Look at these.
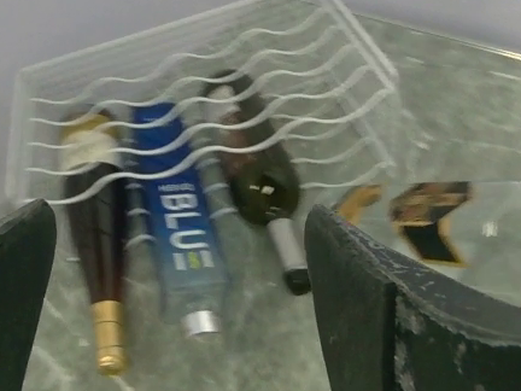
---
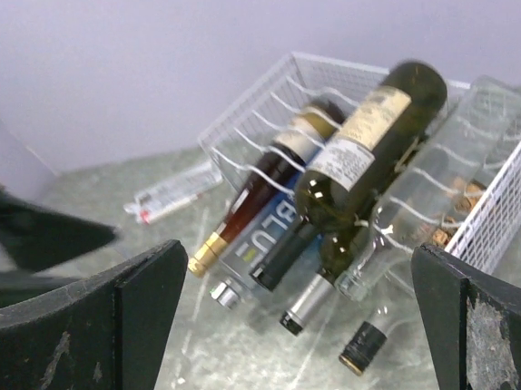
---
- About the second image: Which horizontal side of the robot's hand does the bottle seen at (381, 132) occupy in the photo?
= right
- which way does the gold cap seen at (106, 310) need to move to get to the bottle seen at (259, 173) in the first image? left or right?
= right
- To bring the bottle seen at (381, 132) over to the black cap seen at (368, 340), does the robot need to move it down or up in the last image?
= down
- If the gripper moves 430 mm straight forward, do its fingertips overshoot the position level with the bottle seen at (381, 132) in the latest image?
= Yes.
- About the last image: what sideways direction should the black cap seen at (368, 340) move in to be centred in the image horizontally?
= left
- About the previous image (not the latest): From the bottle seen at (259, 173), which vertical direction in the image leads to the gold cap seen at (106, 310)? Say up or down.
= down
